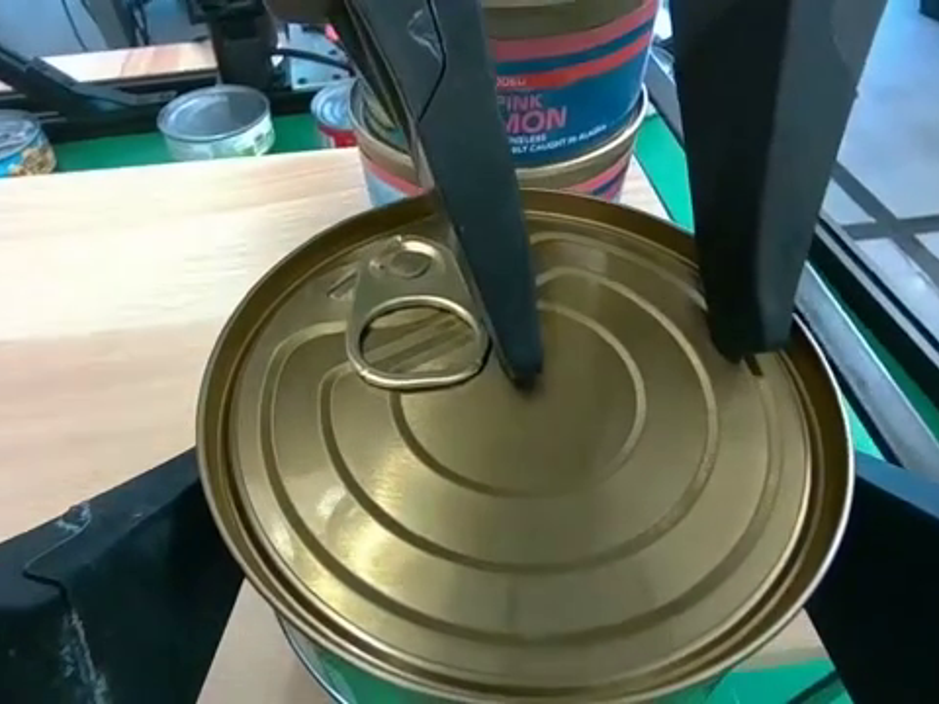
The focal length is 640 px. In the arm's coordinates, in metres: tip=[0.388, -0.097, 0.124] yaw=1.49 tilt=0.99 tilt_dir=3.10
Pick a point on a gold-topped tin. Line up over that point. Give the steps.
Gold-topped tin: pixel (527, 489)
Spot straight below the gripper: (526, 461)
Error right in the picture ≈ -0.001 m
Error up in the picture ≈ -0.017 m
Picture right, in the arm's axes = (cos(yaw), sin(yaw)) = (cos(1.49), sin(1.49)) = (0.081, 0.997)
Picture up, in the arm's axes = (-sin(yaw), cos(yaw)) = (-0.997, 0.081)
Move = error right * picture right + error up * picture up = -0.001 * (0.081, 0.997) + (-0.017) * (-0.997, 0.081) = (0.017, -0.002) m
Target = tip + move = (0.388, -0.097) + (0.017, -0.002) = (0.405, -0.099) m
Distance to move = sqrt(0.017^2 + (-0.002)^2) = 0.017 m
Lined up to begin with (within 0.02 m)? 0.017 < 0.02, so yes
